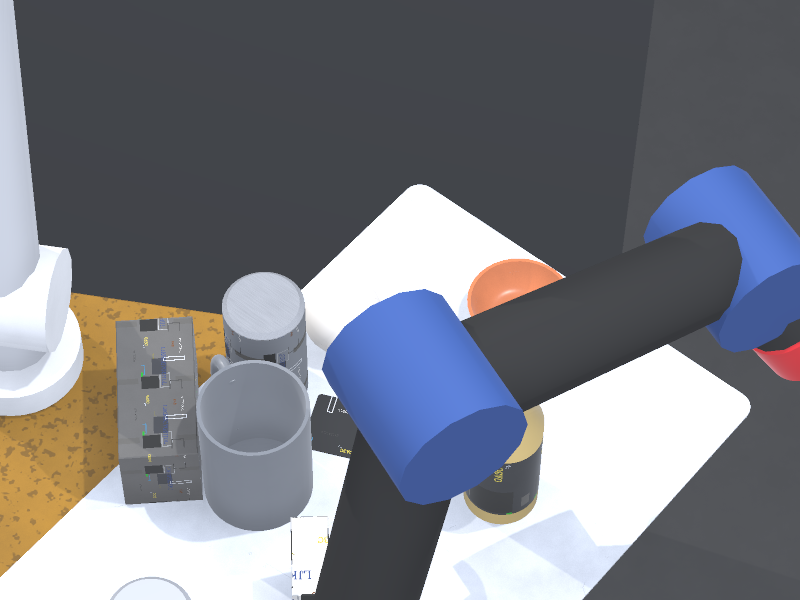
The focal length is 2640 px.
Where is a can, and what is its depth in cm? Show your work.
Pixel: (266, 322)
Endpoints: (224, 333), (305, 330)
Size in pixels = sqrt((305 - 224)**2 + (333 - 330)**2) = 81 px
Actual size ~ 6.4 cm
Distance from the camera = focal length * actual size / size in pixels = 2640 * 6.4 / 81 = 208.6 cm
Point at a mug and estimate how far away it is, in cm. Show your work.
Pixel: (255, 423)
Endpoints: (251, 360), (258, 530)
Size in pixels = sqrt((258 - 251)**2 + (530 - 360)**2) = 170 px
Actual size ~ 14.1 cm
Distance from the camera = focal length * actual size / size in pixels = 2640 * 14.1 / 170 = 219.0 cm
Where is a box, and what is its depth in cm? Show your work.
Pixel: (158, 410)
Endpoints: (154, 319), (161, 501)
Size in pixels = sqrt((161 - 154)**2 + (501 - 319)**2) = 182 px
Actual size ~ 14.8 cm
Distance from the camera = focal length * actual size / size in pixels = 2640 * 14.8 / 182 = 214.7 cm
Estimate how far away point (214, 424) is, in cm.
210.8
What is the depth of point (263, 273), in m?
2.109
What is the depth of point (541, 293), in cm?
162.6
